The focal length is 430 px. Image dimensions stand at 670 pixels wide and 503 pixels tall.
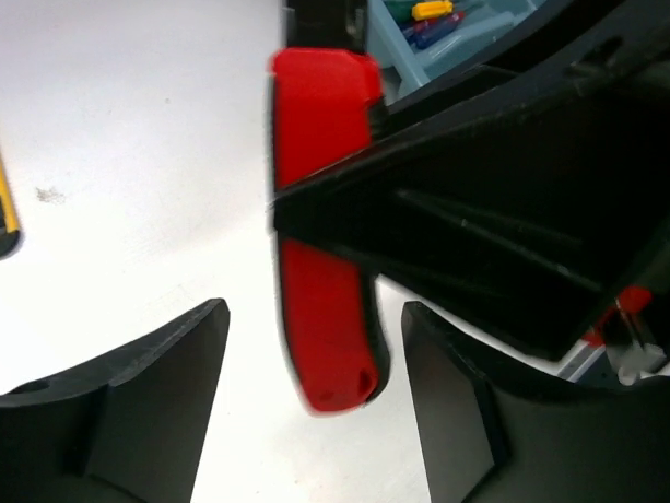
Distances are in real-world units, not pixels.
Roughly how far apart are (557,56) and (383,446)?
0.409m

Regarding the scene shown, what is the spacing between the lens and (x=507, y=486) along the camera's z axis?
67 millimetres

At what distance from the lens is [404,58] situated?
0.415m

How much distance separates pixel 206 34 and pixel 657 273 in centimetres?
47.2

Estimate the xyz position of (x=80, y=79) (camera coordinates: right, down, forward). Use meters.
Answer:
(-0.235, -0.159, 0.390)

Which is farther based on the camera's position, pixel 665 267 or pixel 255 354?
pixel 255 354

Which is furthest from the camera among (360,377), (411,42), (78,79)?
(411,42)

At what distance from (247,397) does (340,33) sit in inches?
13.70

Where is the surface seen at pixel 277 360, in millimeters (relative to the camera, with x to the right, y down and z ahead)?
(-54, 102, 399)

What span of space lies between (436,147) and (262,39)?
0.446 metres

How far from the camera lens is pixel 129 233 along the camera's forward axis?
377mm

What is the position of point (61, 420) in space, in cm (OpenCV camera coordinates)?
(-3.8, 2.3, 5.8)

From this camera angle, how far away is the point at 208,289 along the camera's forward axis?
0.390 m

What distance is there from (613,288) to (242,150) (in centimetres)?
39.3

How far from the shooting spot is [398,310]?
1.492ft

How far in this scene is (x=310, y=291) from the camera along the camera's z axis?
0.406 feet

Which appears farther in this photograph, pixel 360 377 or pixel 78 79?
pixel 78 79

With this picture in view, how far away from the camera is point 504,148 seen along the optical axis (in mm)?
86

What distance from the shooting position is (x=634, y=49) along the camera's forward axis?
65mm

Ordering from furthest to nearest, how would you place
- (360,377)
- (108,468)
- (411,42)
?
(411,42)
(360,377)
(108,468)

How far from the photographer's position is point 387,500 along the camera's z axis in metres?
0.407

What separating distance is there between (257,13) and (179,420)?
0.482m

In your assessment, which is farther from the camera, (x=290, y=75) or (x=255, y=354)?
(x=255, y=354)
